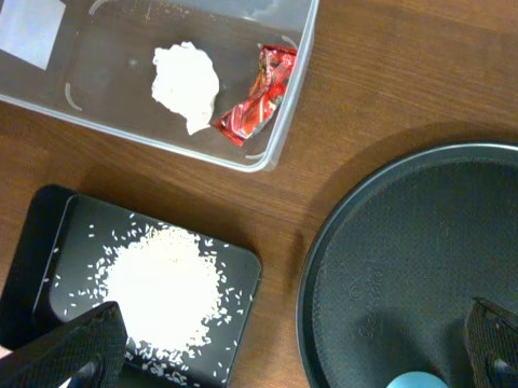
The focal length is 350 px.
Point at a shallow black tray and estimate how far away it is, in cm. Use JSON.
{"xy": [475, 220], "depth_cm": 36.7}
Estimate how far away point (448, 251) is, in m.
0.369
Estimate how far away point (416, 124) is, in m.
0.384
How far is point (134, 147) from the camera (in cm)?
42.2
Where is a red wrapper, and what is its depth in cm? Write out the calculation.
Location: (243, 122)
Edge pixels: (230, 138), (289, 48)
Span in the image = √((289 − 230)² + (138 − 48)²) = 108 px
Real span ≈ 11.6 cm
Distance = focal length × real span / span in the image = 350 × 11.6 / 108 = 37.6 cm
